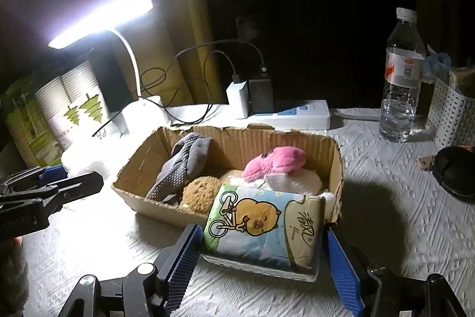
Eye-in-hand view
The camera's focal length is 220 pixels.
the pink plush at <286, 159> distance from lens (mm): 225
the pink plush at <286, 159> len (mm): 71
